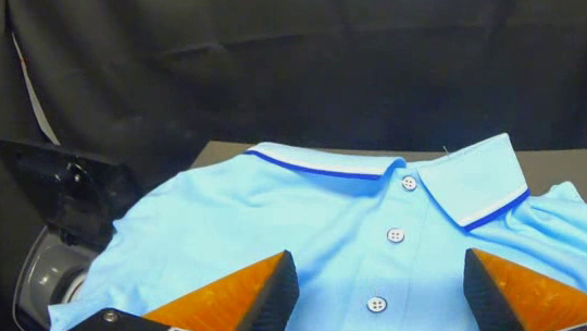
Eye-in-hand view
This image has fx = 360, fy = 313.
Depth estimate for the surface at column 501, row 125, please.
Around 74.2 centimetres.
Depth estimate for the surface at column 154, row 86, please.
Around 84.9 centimetres.
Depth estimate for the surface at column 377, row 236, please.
Around 18.3 centimetres.
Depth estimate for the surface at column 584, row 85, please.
Around 60.4 centimetres.
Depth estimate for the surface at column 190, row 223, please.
Around 21.9 centimetres.
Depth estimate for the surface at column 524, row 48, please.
Around 60.0 centimetres.
